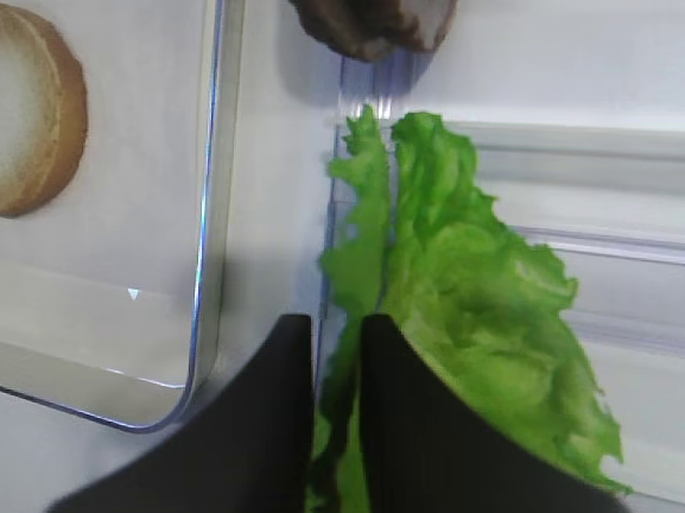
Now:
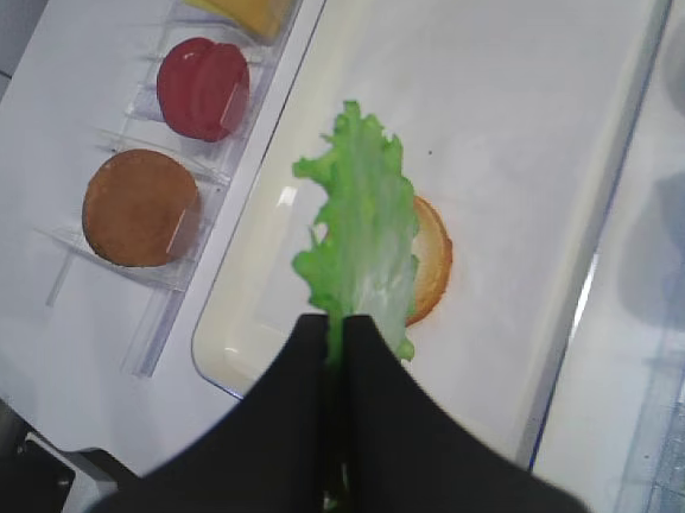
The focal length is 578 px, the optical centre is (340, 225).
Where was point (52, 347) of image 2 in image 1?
out of view
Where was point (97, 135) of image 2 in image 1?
out of view
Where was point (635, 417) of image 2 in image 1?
[323, 231]
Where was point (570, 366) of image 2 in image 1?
[244, 189]
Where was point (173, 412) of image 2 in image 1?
out of view
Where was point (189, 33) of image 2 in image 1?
out of view
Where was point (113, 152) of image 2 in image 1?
out of view
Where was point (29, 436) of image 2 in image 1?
out of view
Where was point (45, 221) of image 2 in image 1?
out of view
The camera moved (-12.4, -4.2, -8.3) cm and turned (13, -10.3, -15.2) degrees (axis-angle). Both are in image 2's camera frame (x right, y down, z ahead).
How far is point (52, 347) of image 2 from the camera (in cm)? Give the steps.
Match in image 1: out of view, so can't triangulate
Estimated depth ≈ 55.7 cm
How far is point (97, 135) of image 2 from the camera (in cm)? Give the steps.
Match in image 1: out of view, so can't triangulate
Estimated depth ≈ 62.8 cm
